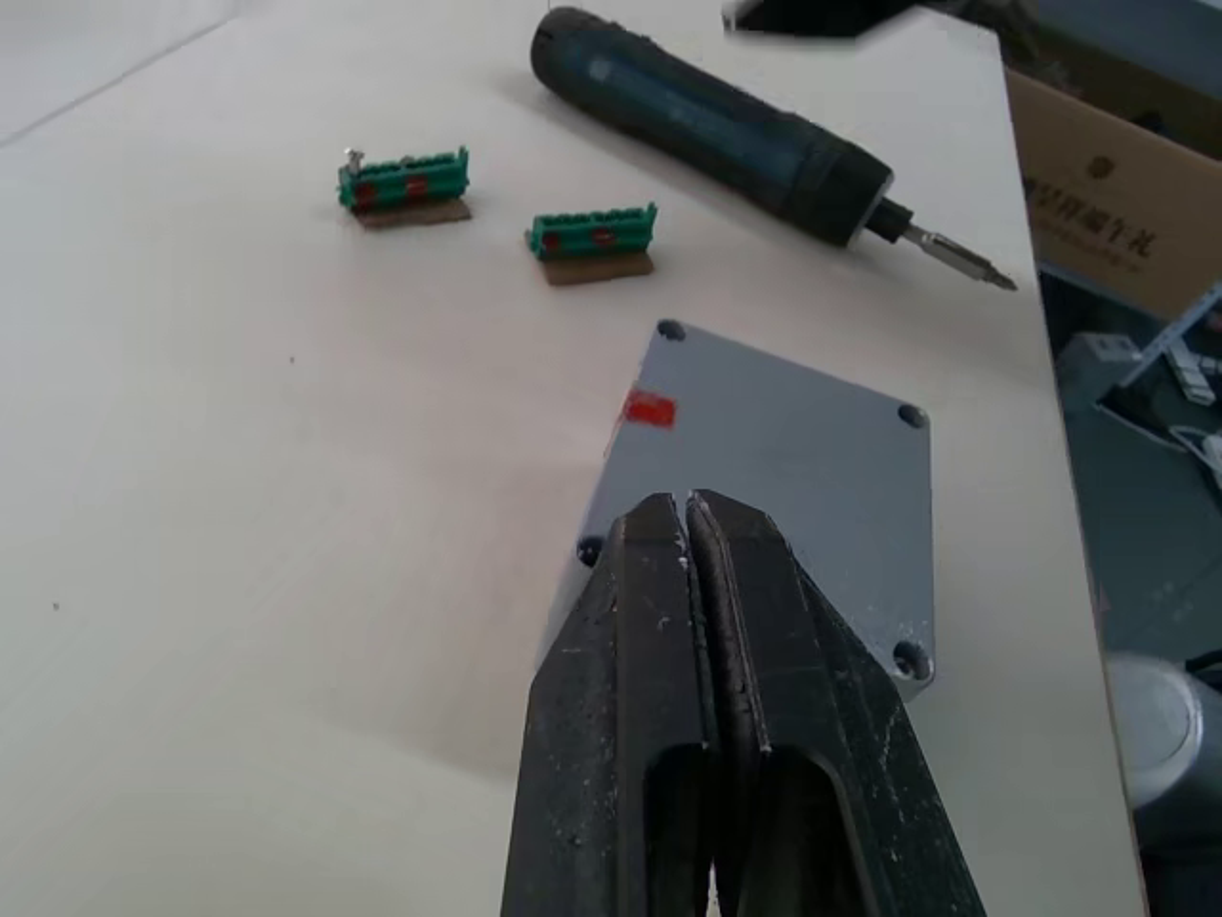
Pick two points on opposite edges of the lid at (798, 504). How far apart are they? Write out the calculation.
True size ~ 7.5 cm
Edge pixels: (612, 426), (933, 561)
Size in pixels = sqrt((933 - 612)**2 + (561 - 426)**2) = 348 px
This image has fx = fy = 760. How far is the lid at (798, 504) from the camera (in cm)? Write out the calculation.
Distance = focal length * true size / size in pixels = 760 * 7.5 / 348 = 16.4 cm
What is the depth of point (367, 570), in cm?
19.0
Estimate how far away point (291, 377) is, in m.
0.220
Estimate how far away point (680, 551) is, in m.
0.077
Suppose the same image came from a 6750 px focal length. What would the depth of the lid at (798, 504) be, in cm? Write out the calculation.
Distance = focal length * true size / size in pixels = 6750 * 7.5 / 348 = 145.5 cm
